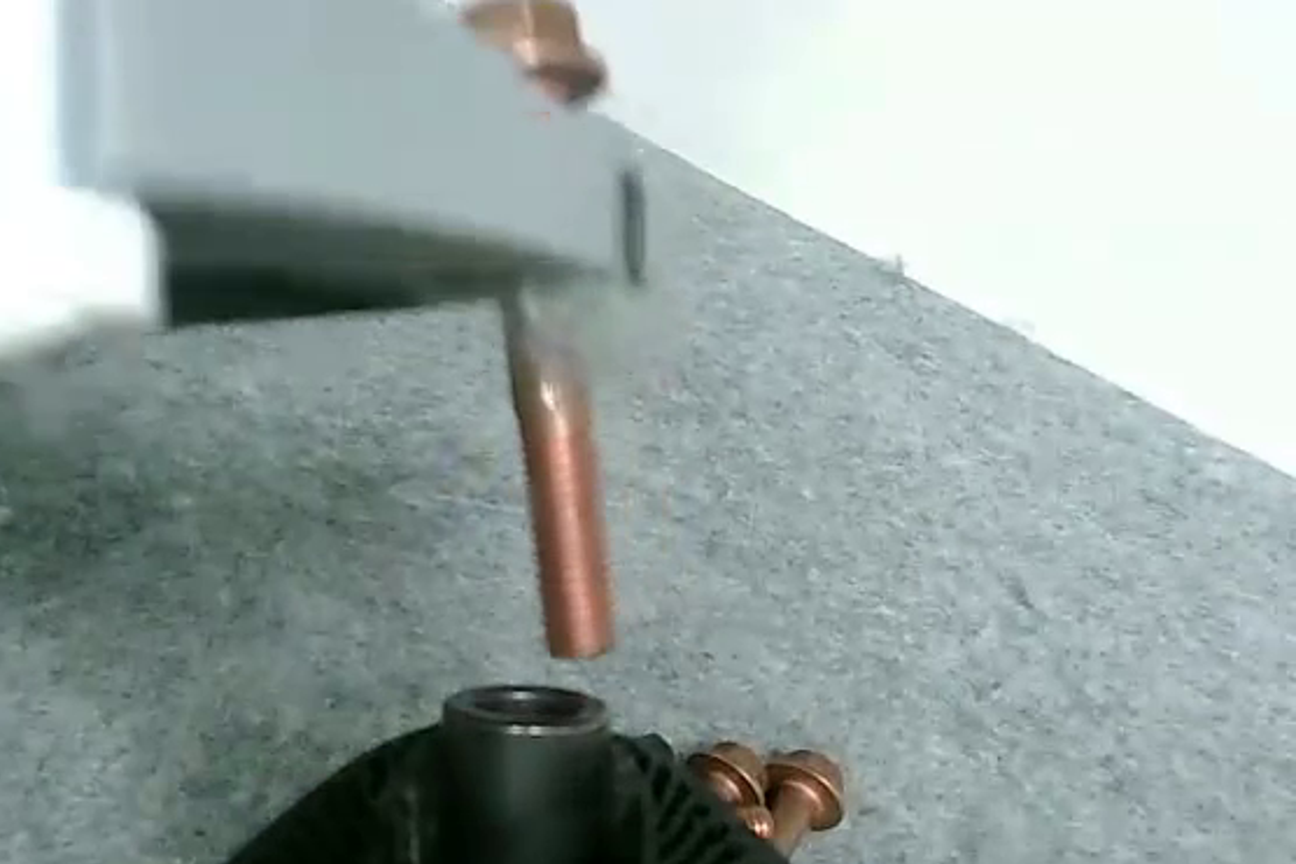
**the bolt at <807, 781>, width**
1.6 cm.

